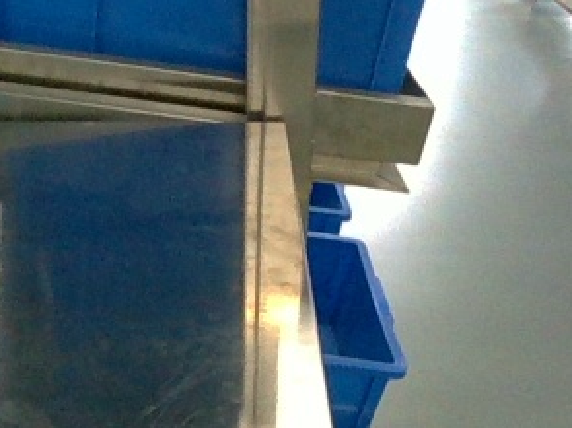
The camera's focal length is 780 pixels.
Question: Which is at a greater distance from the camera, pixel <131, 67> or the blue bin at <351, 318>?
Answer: That would be the blue bin at <351, 318>.

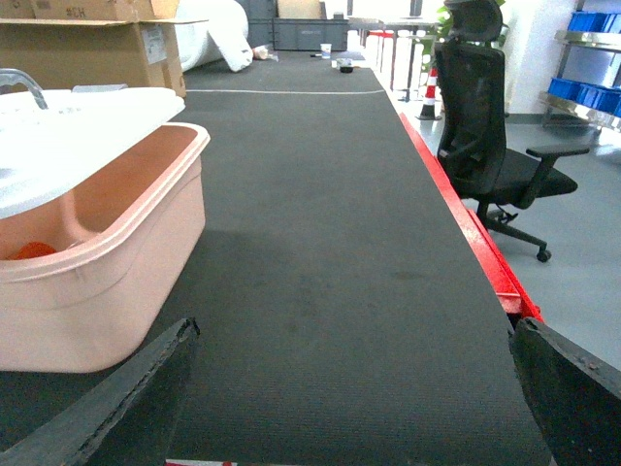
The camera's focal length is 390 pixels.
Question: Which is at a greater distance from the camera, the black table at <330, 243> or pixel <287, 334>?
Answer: That would be the black table at <330, 243>.

